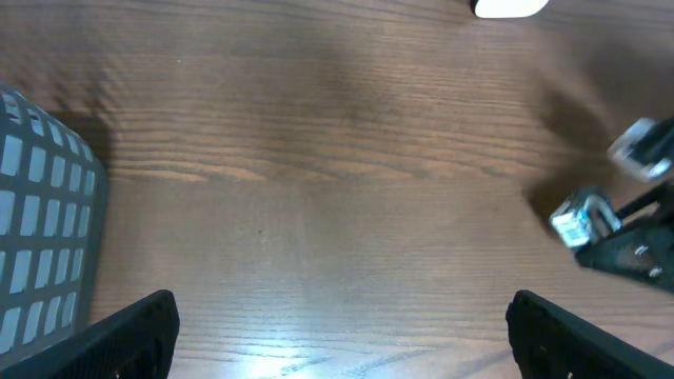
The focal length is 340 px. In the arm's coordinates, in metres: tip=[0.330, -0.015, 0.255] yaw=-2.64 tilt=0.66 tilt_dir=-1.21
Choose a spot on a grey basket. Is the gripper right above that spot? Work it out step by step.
Grey basket: pixel (53, 173)
Going straight down, the gripper lands at: (310, 272)
Offset right in the image ≈ -0.194 m
Offset up in the image ≈ 0.073 m
Image right, in the arm's axes = (cos(yaw), sin(yaw)) = (cos(-2.64), sin(-2.64)) = (-0.877, -0.481)
Image up, in the arm's axes = (-sin(yaw), cos(yaw)) = (0.481, -0.877)
Move = offset right × image right + offset up × image up = -0.194 × (-0.877, -0.481) + 0.073 × (0.481, -0.877) = (0.205, 0.029) m
Goal = tip + move = (0.330, -0.015) + (0.205, 0.029) = (0.535, 0.014) m
Length of the move = √(0.205² + 0.029²) = 0.207 m
Lined up (within 0.02 m)? 0.207 ≥ 0.02, so no
